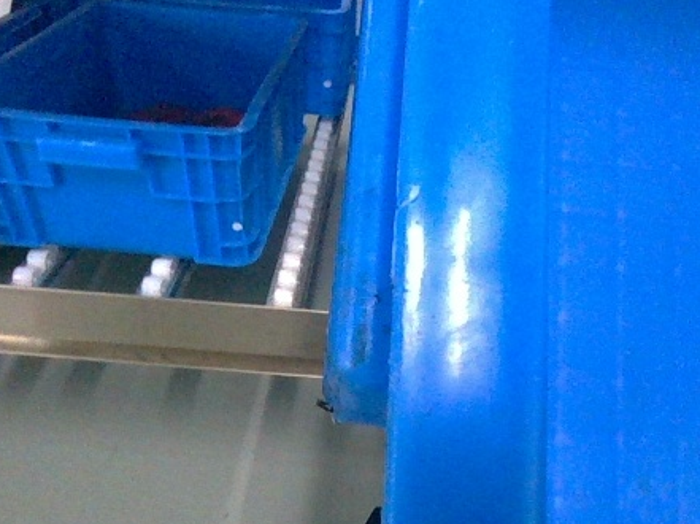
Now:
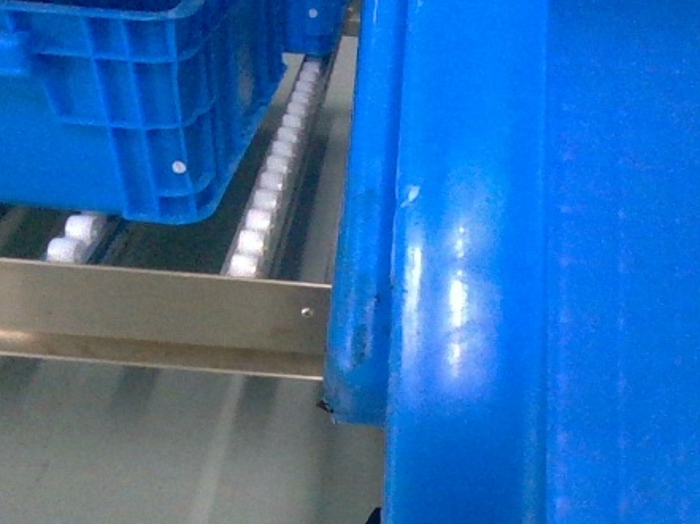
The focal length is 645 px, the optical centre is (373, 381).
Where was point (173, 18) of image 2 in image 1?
[240, 132]
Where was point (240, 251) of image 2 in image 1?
[279, 286]
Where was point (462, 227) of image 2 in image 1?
moved
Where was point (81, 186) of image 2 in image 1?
[166, 240]
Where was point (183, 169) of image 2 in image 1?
[240, 227]
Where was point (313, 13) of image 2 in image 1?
[327, 84]
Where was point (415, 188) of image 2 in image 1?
moved
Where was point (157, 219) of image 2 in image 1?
[220, 263]
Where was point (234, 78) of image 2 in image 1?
[273, 156]
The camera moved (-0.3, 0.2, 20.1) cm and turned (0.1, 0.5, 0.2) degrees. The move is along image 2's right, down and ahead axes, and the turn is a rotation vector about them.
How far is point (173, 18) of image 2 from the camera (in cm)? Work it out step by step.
Match in image 1: (240, 132)
Lens distortion: small
Without the rotation = (240, 132) rotated by (-0.1, -0.5, -0.2) degrees = (233, 133)
Parallax in y = 133 - 18 = 115 px
Pixels from centre = 133 - 381 = -248 px
Depth = (focal length * move down - pixels from centre * move ahead) / parallax = (645 * 0.2 - (-248) * 20.1) / 115 = (129 - (-4984.8)) / 115 = 5113.8 / 115 = 44.5 cm
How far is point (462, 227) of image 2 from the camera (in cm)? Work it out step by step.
Match in image 1: it moved, so can't triangulate
Depth ~ 6.9 cm
